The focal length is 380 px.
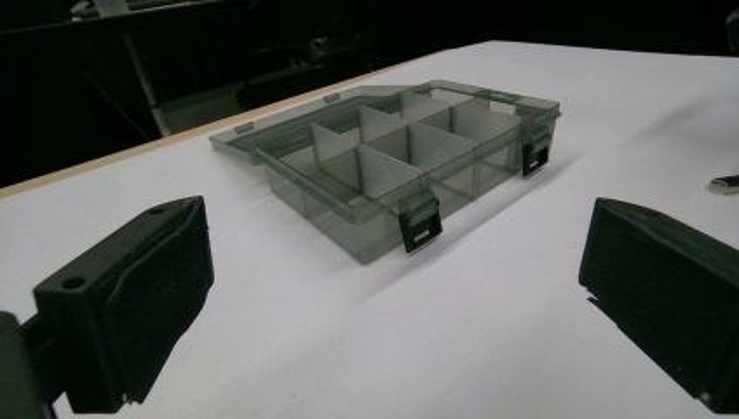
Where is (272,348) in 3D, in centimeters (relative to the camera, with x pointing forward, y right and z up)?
(17.7, -4.5, -6.5)

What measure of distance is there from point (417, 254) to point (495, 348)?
0.073 metres

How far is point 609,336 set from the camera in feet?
0.537

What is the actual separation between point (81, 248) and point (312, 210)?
16.8 centimetres

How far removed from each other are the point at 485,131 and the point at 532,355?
0.589ft

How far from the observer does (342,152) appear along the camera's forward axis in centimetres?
27.2

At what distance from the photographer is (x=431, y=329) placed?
177 mm

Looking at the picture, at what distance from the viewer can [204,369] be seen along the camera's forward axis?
0.559 feet

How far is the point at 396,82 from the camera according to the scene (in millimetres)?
550

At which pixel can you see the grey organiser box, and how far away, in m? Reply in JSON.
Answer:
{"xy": [401, 166], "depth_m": 0.229}

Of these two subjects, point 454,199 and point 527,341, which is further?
point 454,199

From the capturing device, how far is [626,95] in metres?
0.413

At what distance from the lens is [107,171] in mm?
374

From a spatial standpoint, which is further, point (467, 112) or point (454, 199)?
point (467, 112)

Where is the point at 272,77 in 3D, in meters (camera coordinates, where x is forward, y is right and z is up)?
(1.543, -0.389, 0.536)

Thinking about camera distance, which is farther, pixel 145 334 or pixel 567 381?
pixel 567 381

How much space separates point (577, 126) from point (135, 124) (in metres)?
1.563

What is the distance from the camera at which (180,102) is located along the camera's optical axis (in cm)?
145.2
